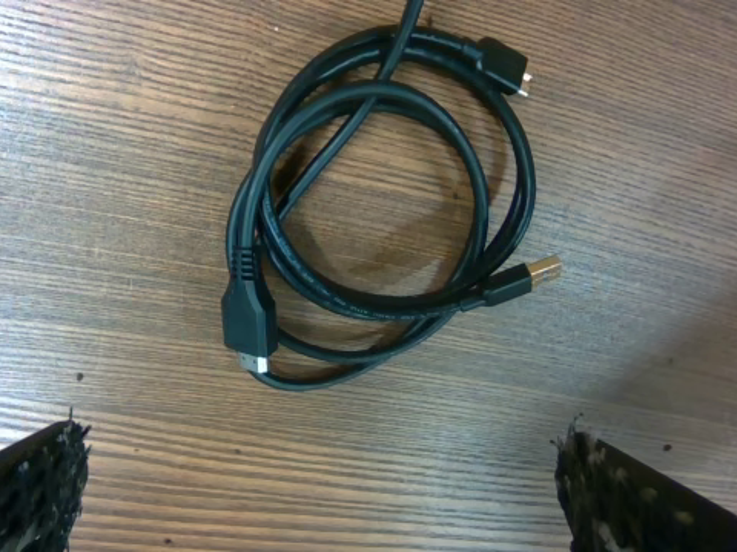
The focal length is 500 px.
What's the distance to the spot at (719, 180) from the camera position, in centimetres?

~24.9 cm

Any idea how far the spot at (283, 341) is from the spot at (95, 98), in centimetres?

~11.9 cm

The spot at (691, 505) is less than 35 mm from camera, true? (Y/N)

N

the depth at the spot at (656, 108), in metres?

~0.231 m

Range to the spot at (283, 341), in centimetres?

~21.1 cm

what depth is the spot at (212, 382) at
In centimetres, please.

~21.7 cm

